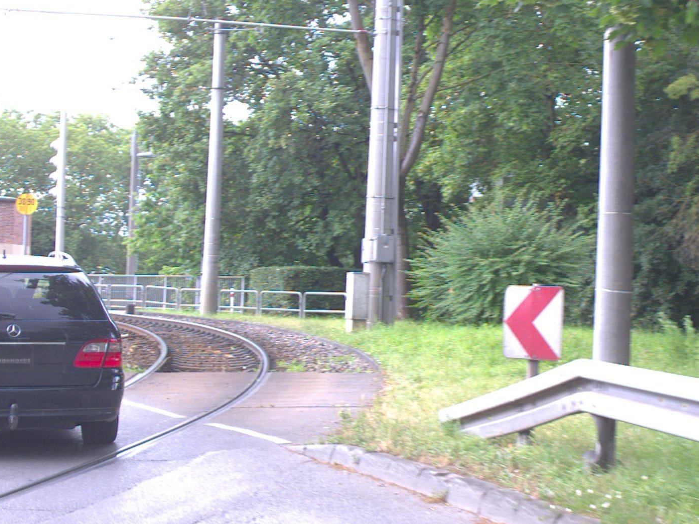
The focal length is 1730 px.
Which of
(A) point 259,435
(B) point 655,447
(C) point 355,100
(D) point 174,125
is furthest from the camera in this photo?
(D) point 174,125

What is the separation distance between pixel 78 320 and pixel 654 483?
4457 millimetres

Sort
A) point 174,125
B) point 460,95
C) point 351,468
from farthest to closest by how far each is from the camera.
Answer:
point 174,125 > point 460,95 > point 351,468

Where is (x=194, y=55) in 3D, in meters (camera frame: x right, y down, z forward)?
(-4.74, -6.28, 52.70)

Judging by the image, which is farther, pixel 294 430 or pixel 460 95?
pixel 460 95

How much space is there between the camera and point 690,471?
959 centimetres

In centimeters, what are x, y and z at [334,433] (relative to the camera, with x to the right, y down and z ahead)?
(-12, 136, 1376)

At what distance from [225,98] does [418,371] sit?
98.1 feet

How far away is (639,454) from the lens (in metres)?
11.1

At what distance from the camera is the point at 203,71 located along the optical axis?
49966mm

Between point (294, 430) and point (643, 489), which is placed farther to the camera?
point (294, 430)

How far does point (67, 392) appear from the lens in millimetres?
12000

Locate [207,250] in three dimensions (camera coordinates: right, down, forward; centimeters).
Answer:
(-447, -34, 5435)

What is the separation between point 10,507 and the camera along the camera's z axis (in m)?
9.96

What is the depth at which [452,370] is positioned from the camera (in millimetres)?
20286

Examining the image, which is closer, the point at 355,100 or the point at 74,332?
the point at 74,332

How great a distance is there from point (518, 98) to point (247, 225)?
18477 millimetres

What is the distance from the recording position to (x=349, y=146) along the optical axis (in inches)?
2040

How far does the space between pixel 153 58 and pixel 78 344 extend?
4070cm

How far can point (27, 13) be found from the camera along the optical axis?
3138cm

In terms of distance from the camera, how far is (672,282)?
3757 centimetres

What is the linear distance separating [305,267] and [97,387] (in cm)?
3831

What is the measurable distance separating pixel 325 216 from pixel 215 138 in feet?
14.3
